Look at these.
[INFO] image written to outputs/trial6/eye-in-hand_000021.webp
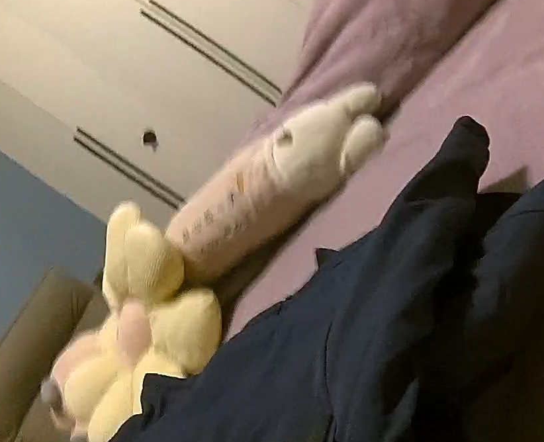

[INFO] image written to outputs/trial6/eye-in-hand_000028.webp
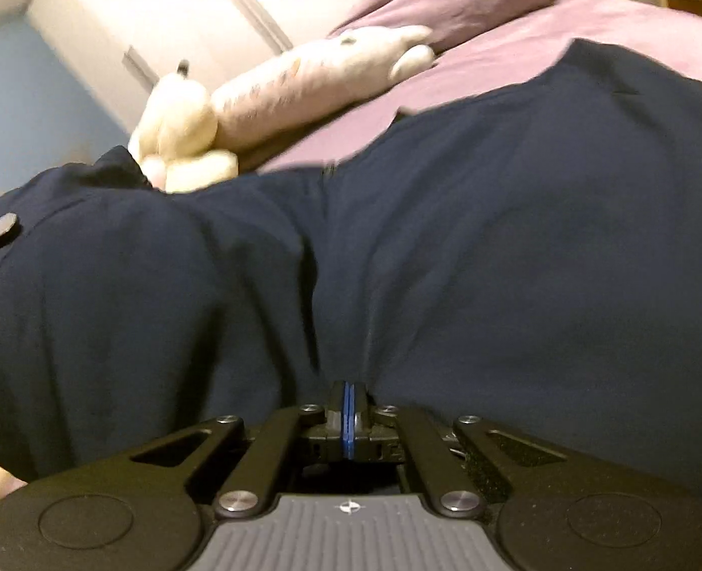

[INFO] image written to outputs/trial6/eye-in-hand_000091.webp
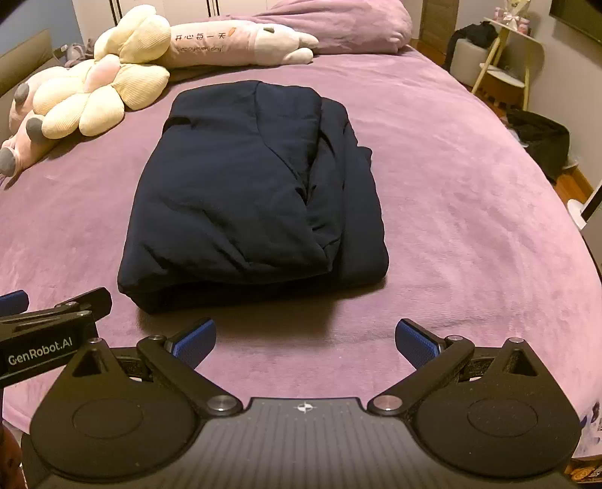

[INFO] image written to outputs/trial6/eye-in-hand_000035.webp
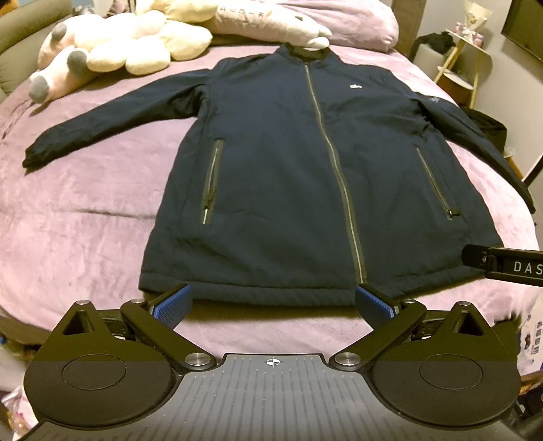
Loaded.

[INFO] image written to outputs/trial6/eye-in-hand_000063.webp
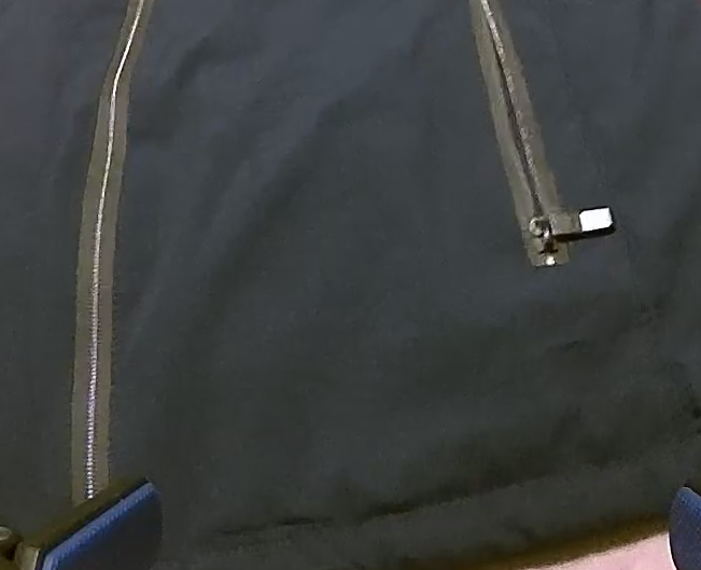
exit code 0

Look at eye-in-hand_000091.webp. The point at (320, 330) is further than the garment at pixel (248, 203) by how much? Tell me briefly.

0.05 metres, approximately.

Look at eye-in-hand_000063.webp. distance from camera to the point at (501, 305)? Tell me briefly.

Approximately 0.30 metres.

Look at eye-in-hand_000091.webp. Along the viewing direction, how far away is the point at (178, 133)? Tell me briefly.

0.30 metres or so.

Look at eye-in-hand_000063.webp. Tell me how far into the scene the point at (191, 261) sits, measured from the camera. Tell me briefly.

Roughly 0.32 metres.

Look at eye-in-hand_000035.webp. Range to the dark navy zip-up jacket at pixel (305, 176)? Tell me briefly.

0.33 metres.

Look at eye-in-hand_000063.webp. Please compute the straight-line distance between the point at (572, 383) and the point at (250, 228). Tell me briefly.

Roughly 0.14 metres in a straight line.

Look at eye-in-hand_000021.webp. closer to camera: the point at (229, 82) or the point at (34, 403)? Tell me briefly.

That's the point at (34, 403).

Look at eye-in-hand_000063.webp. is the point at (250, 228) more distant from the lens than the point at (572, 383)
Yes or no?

Yes

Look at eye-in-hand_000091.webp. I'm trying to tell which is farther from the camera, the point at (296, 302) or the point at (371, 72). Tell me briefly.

The point at (371, 72) is more distant.

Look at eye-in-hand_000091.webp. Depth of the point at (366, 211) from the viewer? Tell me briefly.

It's 0.26 metres away.

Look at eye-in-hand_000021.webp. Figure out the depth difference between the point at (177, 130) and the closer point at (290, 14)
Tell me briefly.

0.40 metres more distance.

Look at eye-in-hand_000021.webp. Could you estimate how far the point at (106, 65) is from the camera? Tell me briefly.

Roughly 2.30 metres from the viewpoint.

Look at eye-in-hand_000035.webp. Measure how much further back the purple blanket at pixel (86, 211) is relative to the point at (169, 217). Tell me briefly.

Estimated 0.04 metres.

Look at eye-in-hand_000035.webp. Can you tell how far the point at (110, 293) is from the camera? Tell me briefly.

0.25 metres from the camera.

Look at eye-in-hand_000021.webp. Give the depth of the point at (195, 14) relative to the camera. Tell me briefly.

Around 2.10 metres.

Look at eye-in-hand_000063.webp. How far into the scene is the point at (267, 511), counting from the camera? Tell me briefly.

I'd estimate 0.27 metres.

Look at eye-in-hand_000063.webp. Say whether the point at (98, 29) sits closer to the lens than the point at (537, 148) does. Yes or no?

No

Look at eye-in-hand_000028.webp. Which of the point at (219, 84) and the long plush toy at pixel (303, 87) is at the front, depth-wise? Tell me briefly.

The long plush toy at pixel (303, 87) sits closer.

